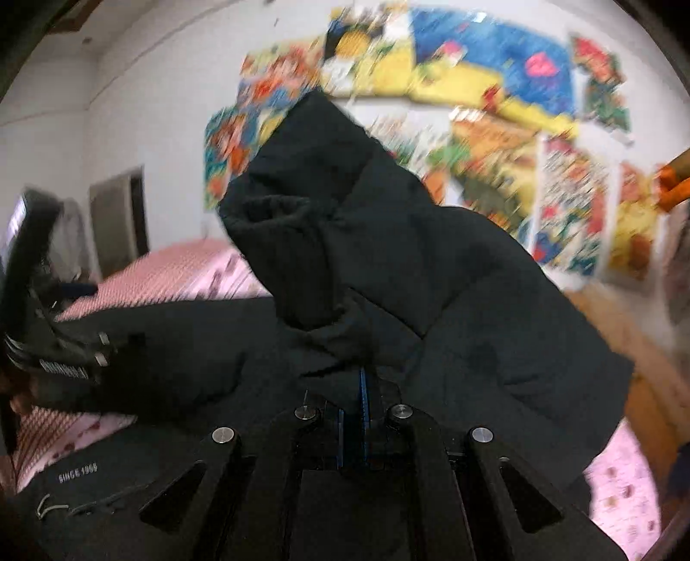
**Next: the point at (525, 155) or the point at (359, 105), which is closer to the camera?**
the point at (525, 155)

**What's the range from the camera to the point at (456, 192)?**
approximately 62.7 centimeters

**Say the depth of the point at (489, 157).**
approximately 55.7 centimeters

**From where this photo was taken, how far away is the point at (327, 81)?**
approximately 58.4 centimeters

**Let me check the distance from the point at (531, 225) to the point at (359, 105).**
approximately 57.7 centimeters

